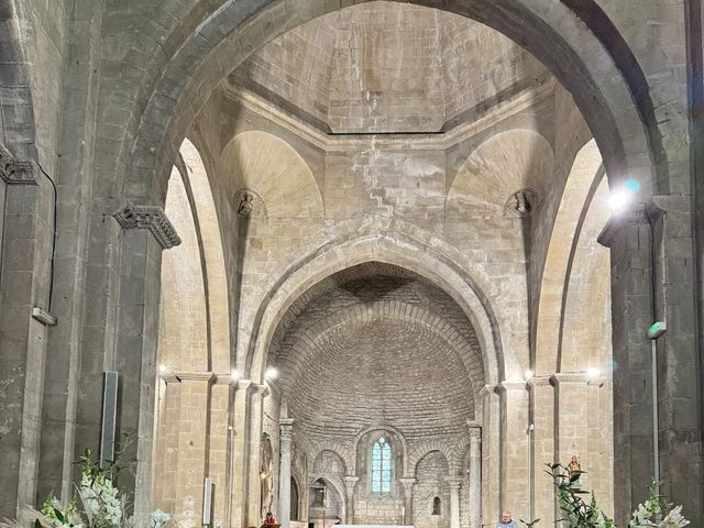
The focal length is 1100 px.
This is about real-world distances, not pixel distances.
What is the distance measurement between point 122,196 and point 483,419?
13550 millimetres

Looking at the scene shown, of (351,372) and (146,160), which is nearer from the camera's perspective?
(146,160)

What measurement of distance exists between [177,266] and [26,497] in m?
9.59

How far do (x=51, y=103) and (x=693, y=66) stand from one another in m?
6.08

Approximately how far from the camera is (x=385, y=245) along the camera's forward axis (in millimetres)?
21250

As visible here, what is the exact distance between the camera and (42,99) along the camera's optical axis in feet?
32.4

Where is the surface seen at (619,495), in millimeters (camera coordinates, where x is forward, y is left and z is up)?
(10656, -2596, -2244)

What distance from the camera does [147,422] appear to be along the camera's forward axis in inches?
434

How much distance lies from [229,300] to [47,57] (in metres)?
10.5

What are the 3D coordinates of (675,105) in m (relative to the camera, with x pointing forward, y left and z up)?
(10.62, -3.13, 1.54)

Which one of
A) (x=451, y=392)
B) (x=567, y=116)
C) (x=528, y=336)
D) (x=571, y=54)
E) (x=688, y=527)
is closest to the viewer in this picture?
(x=688, y=527)

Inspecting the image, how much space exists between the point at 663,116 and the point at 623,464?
3387 mm

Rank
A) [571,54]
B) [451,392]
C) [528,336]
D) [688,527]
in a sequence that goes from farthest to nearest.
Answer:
[451,392] → [528,336] → [571,54] → [688,527]

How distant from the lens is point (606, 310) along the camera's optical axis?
19.2 metres

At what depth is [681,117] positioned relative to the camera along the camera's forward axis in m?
10.6

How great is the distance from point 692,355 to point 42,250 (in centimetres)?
598

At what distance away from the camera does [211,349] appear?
20.1 metres

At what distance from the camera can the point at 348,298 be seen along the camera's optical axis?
25.3 meters

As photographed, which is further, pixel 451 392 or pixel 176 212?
pixel 451 392

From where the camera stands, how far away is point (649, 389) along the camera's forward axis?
409 inches

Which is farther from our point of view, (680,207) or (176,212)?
(176,212)

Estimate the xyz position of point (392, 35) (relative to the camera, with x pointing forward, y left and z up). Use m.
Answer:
(20.73, -0.76, 4.30)

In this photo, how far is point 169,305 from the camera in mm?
19625
